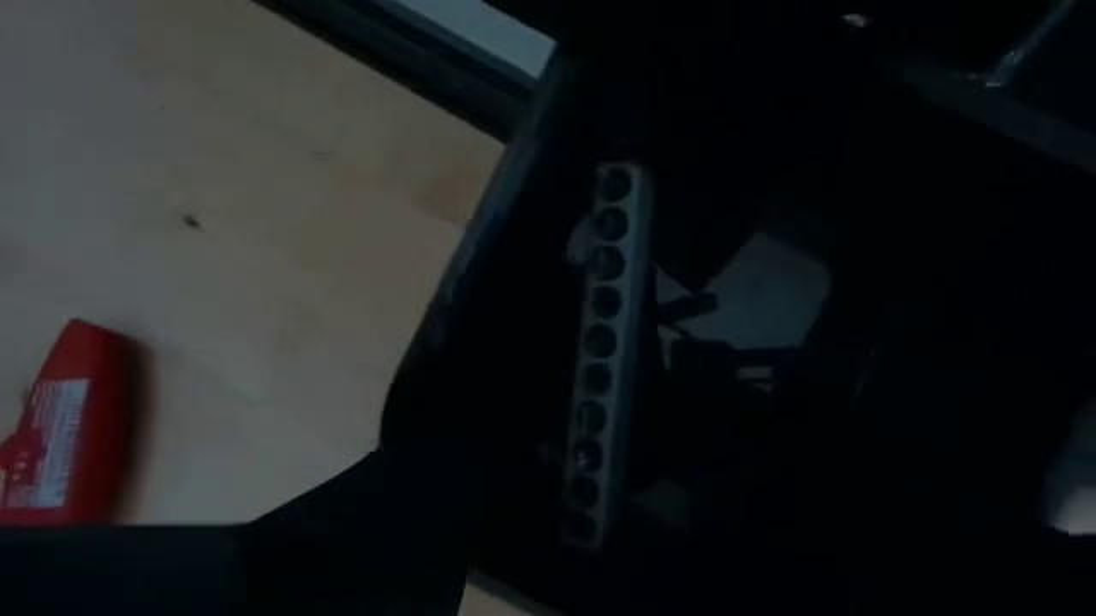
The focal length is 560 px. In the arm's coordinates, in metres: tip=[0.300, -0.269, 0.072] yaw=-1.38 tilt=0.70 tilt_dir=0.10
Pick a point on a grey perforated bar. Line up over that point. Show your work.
Grey perforated bar: pixel (601, 343)
Going straight down, the gripper lands at: (605, 404)
Offset right in the picture ≈ -0.002 m
Offset up in the picture ≈ 0.011 m
Picture right, in the arm's axes = (cos(yaw), sin(yaw)) = (cos(-1.38), sin(-1.38)) = (0.190, -0.982)
Picture up, in the arm's axes = (-sin(yaw), cos(yaw)) = (0.982, 0.190)
Move = offset right × picture right + offset up × picture up = -0.002 × (0.190, -0.982) + 0.011 × (0.982, 0.190) = (0.010, 0.004) m
Goal = tip + move = (0.300, -0.269) + (0.010, 0.004) = (0.310, -0.265) m
Distance to move = √(0.010² + 0.004²) = 0.011 m
Already lined up (within 0.02 m)? 0.011 < 0.02, so yes
